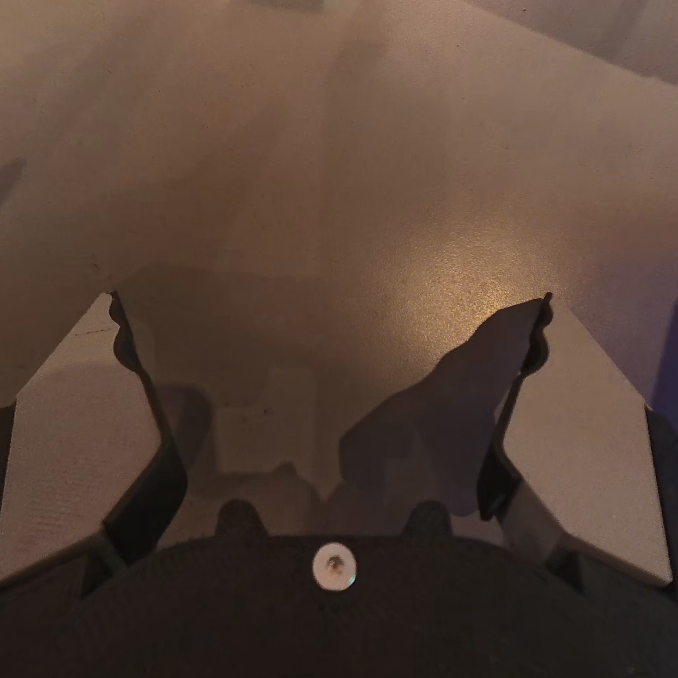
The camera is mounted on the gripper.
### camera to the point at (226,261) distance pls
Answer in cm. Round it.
14 centimeters

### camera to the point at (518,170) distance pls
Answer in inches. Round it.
6 inches

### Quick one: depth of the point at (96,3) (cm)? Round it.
14 centimeters

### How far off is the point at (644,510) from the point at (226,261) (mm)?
133 millimeters

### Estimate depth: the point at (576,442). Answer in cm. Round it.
7 centimeters

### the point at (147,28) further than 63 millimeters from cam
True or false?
true

